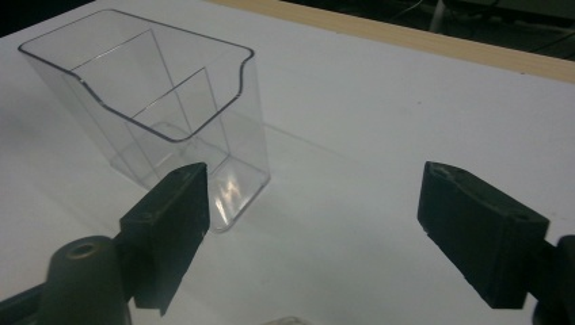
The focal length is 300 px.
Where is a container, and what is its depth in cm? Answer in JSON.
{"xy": [152, 83], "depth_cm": 21.8}
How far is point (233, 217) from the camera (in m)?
0.199
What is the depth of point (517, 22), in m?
1.474
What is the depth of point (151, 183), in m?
0.200
